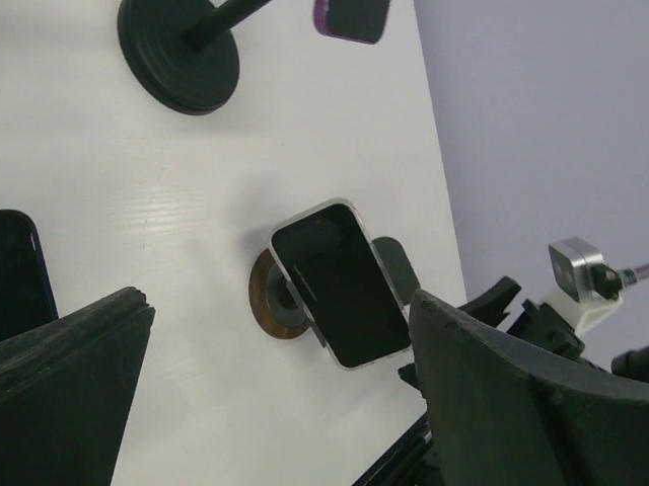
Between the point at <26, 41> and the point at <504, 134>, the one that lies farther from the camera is the point at <504, 134>.
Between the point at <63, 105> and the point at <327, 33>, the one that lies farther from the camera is the point at <63, 105>.
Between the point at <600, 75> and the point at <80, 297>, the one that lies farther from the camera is the point at <600, 75>.
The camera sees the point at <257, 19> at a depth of 0.450 metres.
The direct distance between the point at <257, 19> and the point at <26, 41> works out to 0.237 metres.
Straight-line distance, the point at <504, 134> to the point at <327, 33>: 0.590 metres.
